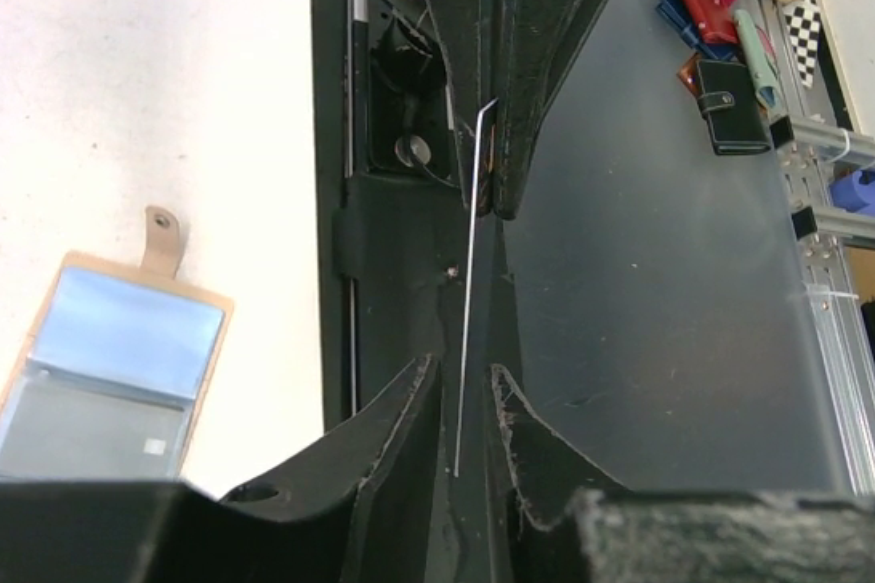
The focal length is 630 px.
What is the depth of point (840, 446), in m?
0.644
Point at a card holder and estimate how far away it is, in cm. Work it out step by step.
Pixel: (728, 103)
Opposite edges: (714, 60), (743, 154)
Apparent span = √((743 - 714)² + (154 - 60)²) = 98 px
Real span ≈ 10.8 cm
Depth = focal length · real span / apparent span = 630 · 10.8 / 98 = 69.4 cm
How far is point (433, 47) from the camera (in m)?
0.485
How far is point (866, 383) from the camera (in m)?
0.686
